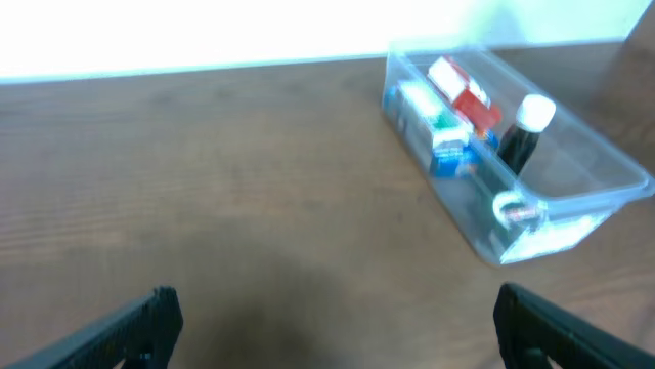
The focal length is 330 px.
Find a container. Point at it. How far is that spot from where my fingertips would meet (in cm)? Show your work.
Where the fingertips would meet: at (327, 303), depth ≈ 9.5 cm
Container: at (526, 214), depth ≈ 26.1 cm
Forward = object depth - fingertip depth = 26.1 - 9.5 = 16.6 cm
Right of the fingertips ≈ 15.6 cm
Down from the fingertips ≈ -1.0 cm
Straight-line distance = √(forward² + right² + down²) = √(16.6² + 15.6² + (-1.0)²) = 22.8 cm
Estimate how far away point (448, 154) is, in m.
0.381
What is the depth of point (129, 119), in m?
0.442
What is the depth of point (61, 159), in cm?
38.0
